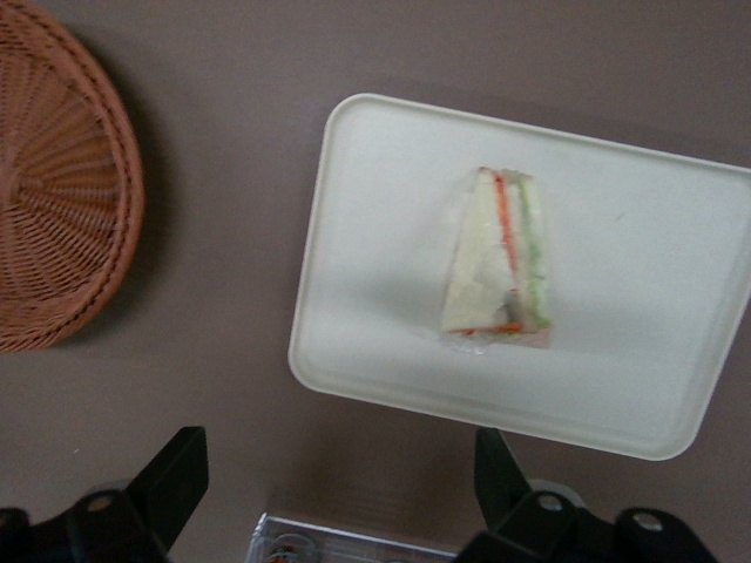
1. With respect to the TCP, which is closer, the tray at x=365, y=235 or the basket at x=48, y=188?
It would be the tray.
2. Looking at the gripper, is the sandwich at x=500, y=265 off to its left or its right?
Right, that's it.
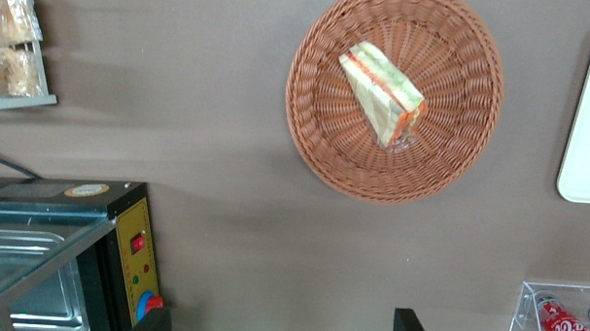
3. Looking at the gripper, is the sandwich at x=382, y=94 off to its left or its right?
Right, that's it.
